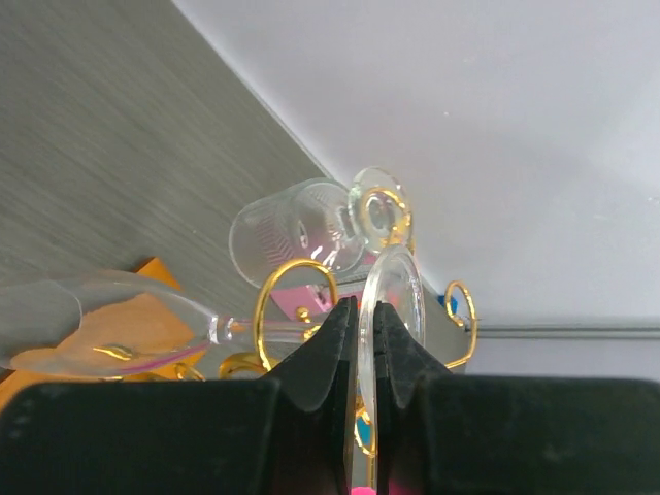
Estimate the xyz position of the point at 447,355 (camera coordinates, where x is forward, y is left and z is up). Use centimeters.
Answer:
(104.6, -28.2, -25.8)

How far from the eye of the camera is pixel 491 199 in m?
0.728

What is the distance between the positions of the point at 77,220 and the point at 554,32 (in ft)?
1.752

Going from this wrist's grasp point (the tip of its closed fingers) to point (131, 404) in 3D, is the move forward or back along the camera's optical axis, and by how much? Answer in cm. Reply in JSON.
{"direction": "back", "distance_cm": 11.5}

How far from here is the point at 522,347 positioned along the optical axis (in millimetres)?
1091

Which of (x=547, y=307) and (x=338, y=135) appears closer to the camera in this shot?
(x=338, y=135)

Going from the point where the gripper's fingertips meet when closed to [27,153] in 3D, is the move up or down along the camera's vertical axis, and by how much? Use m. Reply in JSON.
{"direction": "up", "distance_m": 0.104}

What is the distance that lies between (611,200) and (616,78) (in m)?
0.228

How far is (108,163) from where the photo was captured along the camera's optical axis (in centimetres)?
48.0

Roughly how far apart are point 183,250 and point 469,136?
0.416 meters

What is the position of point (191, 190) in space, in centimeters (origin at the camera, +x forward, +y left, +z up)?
(55.4, 16.5, 6.9)

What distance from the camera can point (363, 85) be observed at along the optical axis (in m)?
0.606

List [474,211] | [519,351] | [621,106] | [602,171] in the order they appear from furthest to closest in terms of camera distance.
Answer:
[519,351] → [474,211] → [602,171] → [621,106]

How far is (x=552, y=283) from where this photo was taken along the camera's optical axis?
89.0cm

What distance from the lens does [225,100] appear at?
0.609m

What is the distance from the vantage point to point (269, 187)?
0.655 m

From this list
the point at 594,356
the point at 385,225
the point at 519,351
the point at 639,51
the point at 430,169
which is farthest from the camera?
the point at 519,351

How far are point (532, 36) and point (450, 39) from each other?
9.2 cm

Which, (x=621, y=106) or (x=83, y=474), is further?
(x=621, y=106)

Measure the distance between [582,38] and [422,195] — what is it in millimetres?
355

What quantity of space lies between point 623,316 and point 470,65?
2.363 ft

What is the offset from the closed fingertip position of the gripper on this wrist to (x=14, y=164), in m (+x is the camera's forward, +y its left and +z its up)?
(0.269, 0.288, 0.092)

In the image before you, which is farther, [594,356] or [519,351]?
[519,351]

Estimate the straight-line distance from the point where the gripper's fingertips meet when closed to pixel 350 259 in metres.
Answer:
0.120

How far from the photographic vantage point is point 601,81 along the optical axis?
0.500 m

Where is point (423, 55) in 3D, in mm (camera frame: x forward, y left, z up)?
(540, -116, 237)

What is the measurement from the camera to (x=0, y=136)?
1.349 ft
